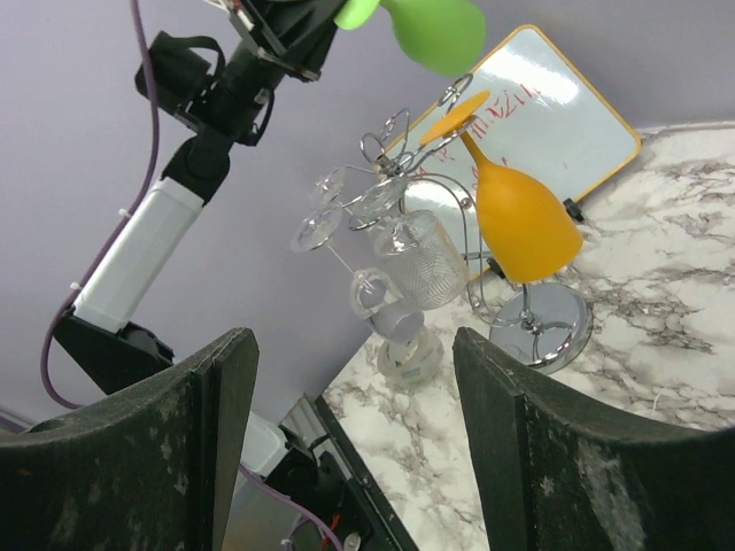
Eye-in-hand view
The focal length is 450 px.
The distance from the camera to the spot at (x=445, y=274) is 0.414 m.
In the real scene, the spot at (x=120, y=294) and the spot at (x=364, y=488) are separated by 0.439 m, point to point.
The direct distance between the spot at (x=445, y=274) and the spot at (x=438, y=369) works out to 0.348 m.
The segment joining the spot at (x=388, y=233) and the spot at (x=311, y=513) has a length of 0.462 m.
As far as I can tell, the spot at (x=438, y=369) is 0.725 m from the camera.
Looking through the camera, the spot at (x=120, y=294) is about 0.491 m away.
